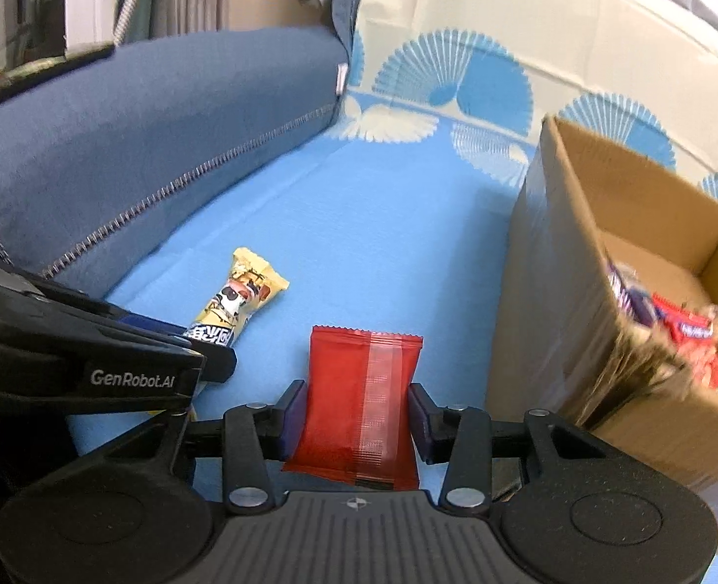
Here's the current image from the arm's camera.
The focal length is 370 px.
- In three-dimensional space, how far apart are the spot at (500, 267) and the red packet at pixel (361, 402) in millimetres? Number only.
= 241
- If you measured from the camera, would the spot at (500, 267) or the spot at (385, 384) be closer?
= spot at (385, 384)
- For my depth test, please say which of the red packet at pixel (361, 402) and the spot at (222, 207) is the farther object.
= spot at (222, 207)
- Depth of the spot at (516, 370) from the viewer in millimetres? Number only.
= 173
- Camera-to-box at pixel (559, 293) range in millimetres? Number only.
= 142
- How far does the spot at (317, 423) sit from the box at pixel (559, 293) in millimetres? Number only.
= 114
- From where this photo was taken, how far away is the spot at (317, 423) in millimetres? Number only.
= 135
- In this picture, how far from the camera is the spot at (366, 459) in millimetres? Number only.
= 125
